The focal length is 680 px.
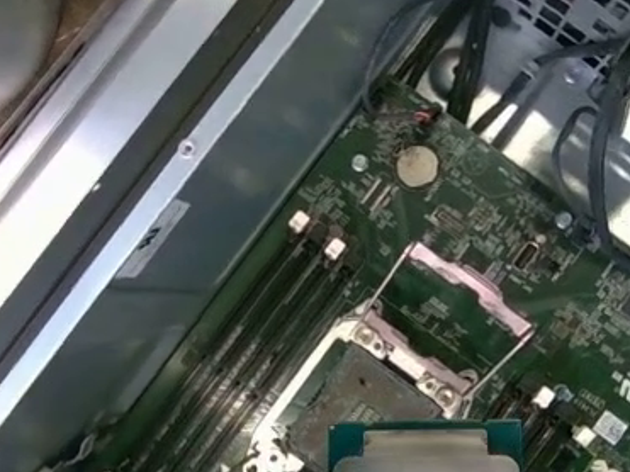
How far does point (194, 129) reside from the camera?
0.18m

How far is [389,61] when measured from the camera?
1.061ft

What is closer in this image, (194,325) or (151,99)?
(194,325)

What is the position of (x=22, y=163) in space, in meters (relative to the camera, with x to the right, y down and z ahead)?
(-0.153, -0.038, 0.372)

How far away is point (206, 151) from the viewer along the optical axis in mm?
180

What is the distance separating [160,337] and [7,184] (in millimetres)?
134

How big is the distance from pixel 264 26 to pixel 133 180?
53 millimetres

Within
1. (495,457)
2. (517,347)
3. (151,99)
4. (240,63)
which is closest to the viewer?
(495,457)

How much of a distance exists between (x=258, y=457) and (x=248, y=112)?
0.19 m

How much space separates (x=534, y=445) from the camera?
0.30m

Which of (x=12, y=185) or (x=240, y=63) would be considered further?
(x=12, y=185)

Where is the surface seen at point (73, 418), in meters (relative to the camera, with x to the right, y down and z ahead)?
(-0.096, 0.074, 0.281)

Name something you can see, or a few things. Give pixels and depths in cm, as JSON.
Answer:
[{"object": "cpu cover", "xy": [471, 280], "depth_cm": 31.1}]

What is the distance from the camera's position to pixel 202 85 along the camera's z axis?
0.18 m

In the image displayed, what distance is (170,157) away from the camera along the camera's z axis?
0.18m

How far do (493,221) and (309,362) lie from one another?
10.9cm

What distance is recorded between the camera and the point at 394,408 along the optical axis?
0.31m

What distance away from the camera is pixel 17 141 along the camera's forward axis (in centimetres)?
37.3
